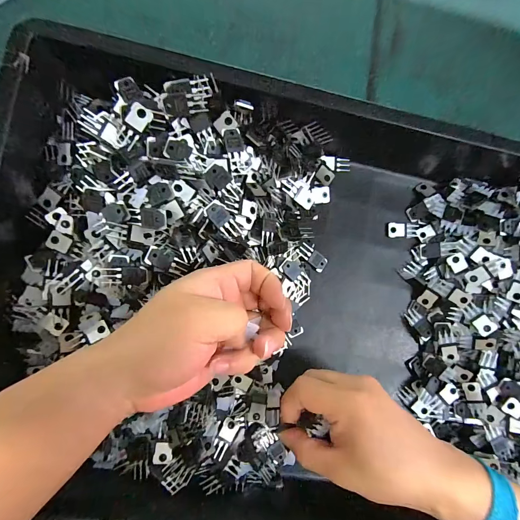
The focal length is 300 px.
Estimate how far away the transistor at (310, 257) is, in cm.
30.6
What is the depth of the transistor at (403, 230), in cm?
32.4
